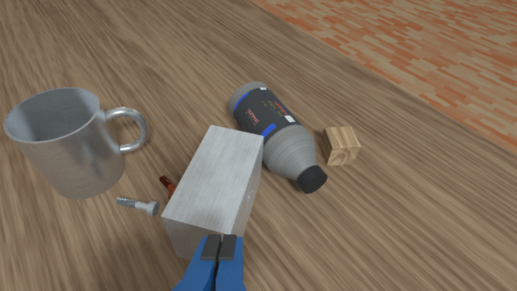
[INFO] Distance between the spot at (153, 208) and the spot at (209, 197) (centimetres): 9.2
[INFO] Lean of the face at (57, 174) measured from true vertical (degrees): 1
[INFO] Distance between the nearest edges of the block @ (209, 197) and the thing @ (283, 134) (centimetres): 0.8
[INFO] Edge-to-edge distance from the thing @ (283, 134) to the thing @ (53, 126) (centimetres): 10.1
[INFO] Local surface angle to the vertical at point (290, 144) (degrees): 54
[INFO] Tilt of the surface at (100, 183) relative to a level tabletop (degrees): 88
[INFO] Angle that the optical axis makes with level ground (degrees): 47
